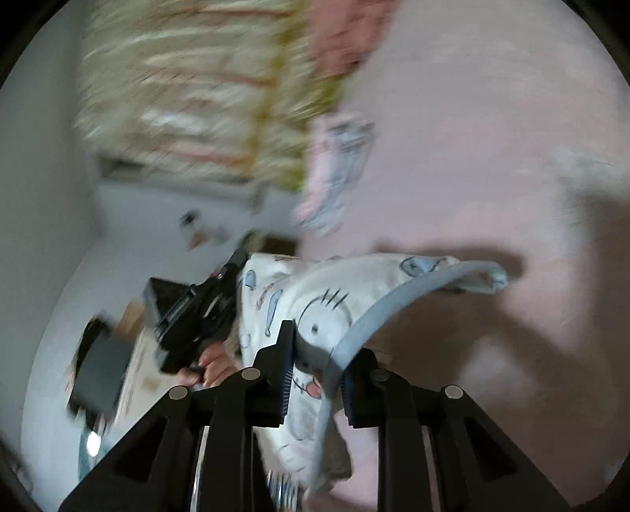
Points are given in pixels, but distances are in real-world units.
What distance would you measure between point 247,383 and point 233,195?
1.867 metres

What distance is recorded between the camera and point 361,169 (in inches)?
20.34

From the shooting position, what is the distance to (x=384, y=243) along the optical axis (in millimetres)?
331

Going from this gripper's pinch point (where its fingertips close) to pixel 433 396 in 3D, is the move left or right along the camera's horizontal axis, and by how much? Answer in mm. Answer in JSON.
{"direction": "right", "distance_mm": 38}

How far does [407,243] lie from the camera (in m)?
0.268

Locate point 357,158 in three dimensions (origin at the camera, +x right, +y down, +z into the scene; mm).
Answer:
(99, -253, 525)

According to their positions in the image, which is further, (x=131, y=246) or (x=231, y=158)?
(x=131, y=246)

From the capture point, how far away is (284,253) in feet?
5.841

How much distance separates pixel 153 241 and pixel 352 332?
245.6cm

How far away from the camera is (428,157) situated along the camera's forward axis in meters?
0.253

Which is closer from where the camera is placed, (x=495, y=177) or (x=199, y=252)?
(x=495, y=177)

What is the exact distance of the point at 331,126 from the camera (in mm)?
493

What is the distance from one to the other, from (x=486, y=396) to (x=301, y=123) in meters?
1.383

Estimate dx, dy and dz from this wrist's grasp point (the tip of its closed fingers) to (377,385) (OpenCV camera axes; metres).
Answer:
(0.020, 0.003, -0.057)

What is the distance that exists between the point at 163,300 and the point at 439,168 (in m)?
0.341

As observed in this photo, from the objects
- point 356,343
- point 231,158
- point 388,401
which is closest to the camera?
point 388,401

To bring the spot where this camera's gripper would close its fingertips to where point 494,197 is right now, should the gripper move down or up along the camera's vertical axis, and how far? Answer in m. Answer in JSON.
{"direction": "up", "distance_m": 0.089}

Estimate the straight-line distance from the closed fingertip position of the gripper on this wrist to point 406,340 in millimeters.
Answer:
138

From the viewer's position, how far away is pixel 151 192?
5.165 feet

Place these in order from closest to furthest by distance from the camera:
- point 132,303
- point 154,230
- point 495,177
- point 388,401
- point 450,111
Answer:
point 388,401, point 495,177, point 450,111, point 132,303, point 154,230

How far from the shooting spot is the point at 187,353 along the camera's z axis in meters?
0.235

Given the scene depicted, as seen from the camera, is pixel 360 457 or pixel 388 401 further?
pixel 360 457

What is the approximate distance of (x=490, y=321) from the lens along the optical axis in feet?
0.435

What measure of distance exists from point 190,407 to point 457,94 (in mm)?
349

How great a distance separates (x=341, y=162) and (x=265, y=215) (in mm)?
1281

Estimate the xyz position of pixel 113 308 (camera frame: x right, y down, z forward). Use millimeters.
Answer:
(-1722, 366, 1518)

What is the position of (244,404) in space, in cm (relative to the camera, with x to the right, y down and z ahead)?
(-2.1, 4.2, 6.3)
